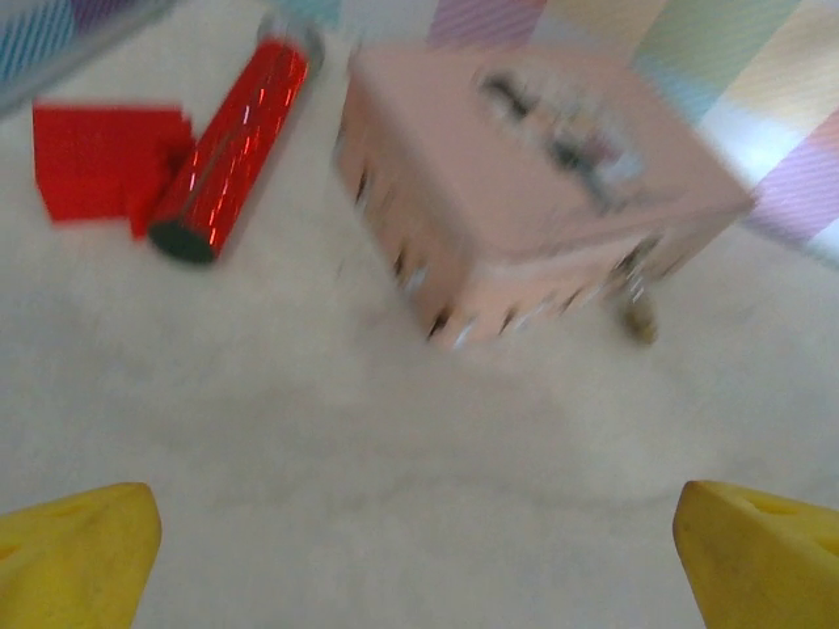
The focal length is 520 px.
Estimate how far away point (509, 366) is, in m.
0.319
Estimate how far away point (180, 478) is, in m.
0.231
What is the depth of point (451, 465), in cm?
27.2
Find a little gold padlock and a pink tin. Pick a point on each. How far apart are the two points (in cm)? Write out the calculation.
Little gold padlock: pixel (639, 315), depth ~ 34.9 cm
Pink tin: pixel (523, 195), depth ~ 27.7 cm
Difference in the image plane ~ 11.4 cm
Depth difference = 34.9 - 27.7 = 7.2 cm
Distance = sqrt(difference in the image plane**2 + depth difference**2) = sqrt(11.4**2 + 7.2**2) = 13.5 cm
